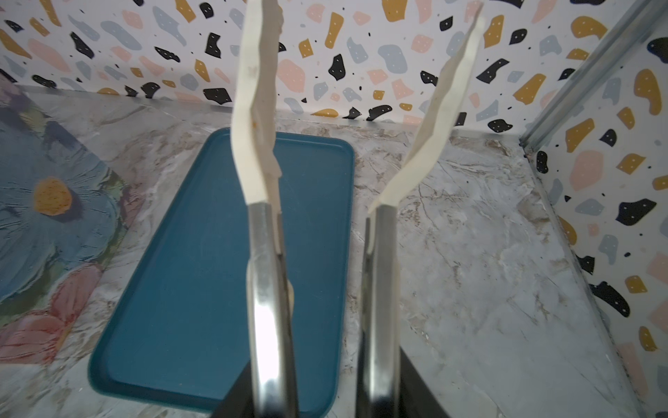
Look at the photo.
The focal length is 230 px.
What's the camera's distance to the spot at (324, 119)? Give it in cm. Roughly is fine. 50 cm.
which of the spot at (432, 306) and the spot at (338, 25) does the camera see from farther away It's the spot at (338, 25).
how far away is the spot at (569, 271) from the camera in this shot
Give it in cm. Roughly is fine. Estimated at 32 cm.
